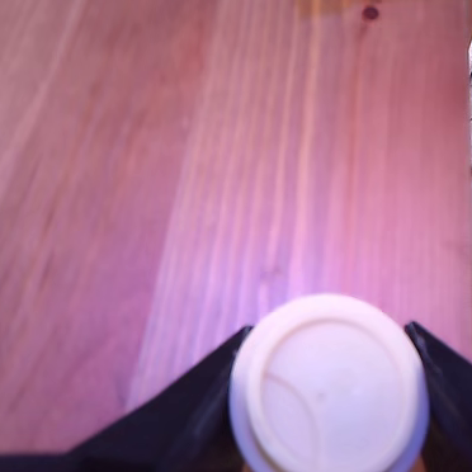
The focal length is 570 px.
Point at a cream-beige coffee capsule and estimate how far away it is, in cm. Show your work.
Location: (329, 399)
Opposite edges: (230, 403), (428, 403)
Span in pixels = 428 - 230 = 198 px
True span ≈ 3.5 cm
Depth = focal length * true span / span in pixels = 570 * 3.5 / 198 = 10.1 cm
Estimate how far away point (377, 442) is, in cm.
9.6
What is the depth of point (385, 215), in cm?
16.6
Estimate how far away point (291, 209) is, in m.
0.165
